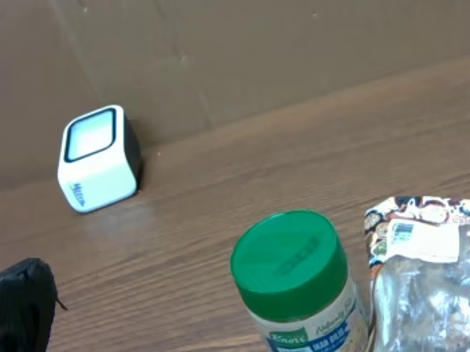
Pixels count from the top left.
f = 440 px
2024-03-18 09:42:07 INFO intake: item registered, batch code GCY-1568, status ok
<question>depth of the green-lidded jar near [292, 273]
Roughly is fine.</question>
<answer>23 centimeters</answer>
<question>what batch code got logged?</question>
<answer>GCY-1568</answer>
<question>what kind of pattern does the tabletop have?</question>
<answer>a brown wood grain</answer>
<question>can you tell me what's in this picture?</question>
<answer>a container with a green lid, a small white and black box-like object and a clear package with a patterned top are sitting on a brown surface.</answer>
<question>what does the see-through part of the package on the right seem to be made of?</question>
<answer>clear plastic</answer>
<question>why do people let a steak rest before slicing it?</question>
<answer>so it keeps more of its juices</answer>
